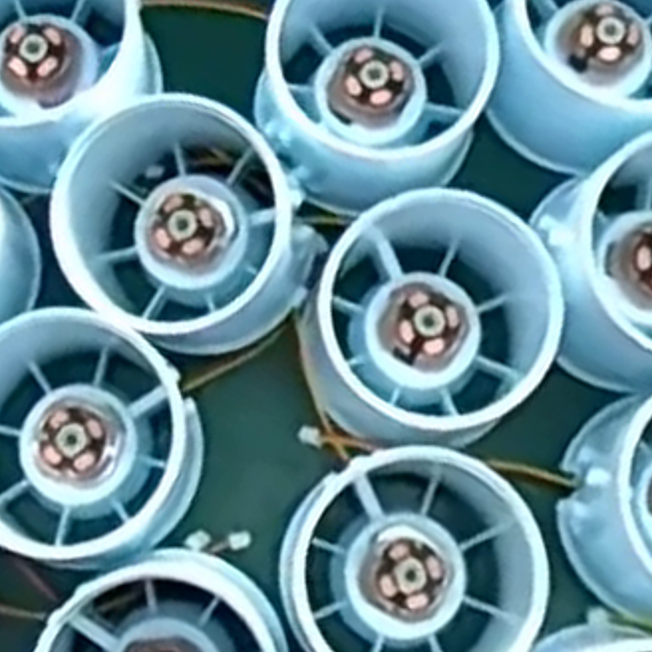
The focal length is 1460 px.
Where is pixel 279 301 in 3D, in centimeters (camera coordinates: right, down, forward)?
(-1.1, -0.6, 35.3)

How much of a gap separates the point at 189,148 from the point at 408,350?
0.08 meters

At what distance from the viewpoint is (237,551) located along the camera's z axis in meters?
0.35

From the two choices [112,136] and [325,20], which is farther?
[325,20]

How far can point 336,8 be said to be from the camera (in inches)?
14.15

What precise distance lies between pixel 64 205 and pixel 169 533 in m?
0.08

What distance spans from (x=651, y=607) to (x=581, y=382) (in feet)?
0.17

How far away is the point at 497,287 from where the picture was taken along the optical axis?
1.175 feet

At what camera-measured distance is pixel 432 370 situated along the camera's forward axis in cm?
34.0

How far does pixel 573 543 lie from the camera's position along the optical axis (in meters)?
0.35

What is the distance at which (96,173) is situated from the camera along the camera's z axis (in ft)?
1.06

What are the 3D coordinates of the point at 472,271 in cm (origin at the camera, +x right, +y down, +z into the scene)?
(3.6, -1.4, 35.8)

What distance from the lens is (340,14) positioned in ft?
1.18

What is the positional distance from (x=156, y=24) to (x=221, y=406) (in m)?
0.10

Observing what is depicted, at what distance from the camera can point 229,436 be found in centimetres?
35.8

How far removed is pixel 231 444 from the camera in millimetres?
358

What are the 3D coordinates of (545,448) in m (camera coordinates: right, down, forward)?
(0.053, 0.029, 0.360)

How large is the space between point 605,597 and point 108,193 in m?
0.15
